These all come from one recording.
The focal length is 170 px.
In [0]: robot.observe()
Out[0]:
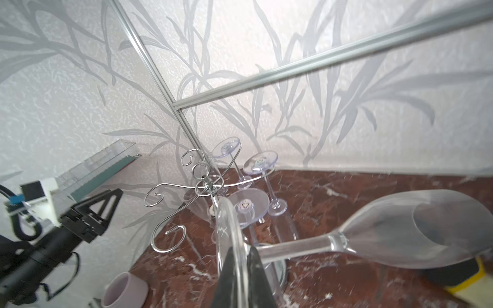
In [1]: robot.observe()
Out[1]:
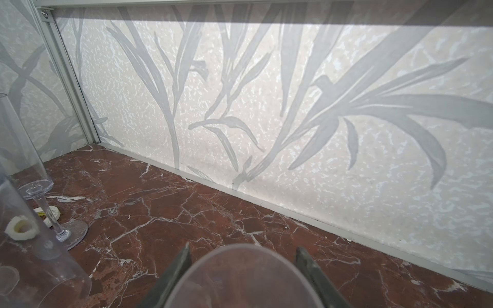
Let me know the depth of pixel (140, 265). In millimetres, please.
That's 294 mm.
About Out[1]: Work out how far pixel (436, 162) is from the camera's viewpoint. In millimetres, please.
It's about 281 mm away.
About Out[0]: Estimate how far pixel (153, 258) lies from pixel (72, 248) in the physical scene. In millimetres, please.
I get 416 mm.
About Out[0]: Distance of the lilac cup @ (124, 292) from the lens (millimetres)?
That's 521 mm.
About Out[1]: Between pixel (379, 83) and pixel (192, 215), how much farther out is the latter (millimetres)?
Roughly 116 mm farther from the camera.
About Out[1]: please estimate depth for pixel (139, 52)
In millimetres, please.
The depth is 430 mm.
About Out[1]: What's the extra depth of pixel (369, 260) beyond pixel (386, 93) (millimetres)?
Pixel (369, 260) is farther by 48 mm.
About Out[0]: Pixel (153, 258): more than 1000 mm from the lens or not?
No.
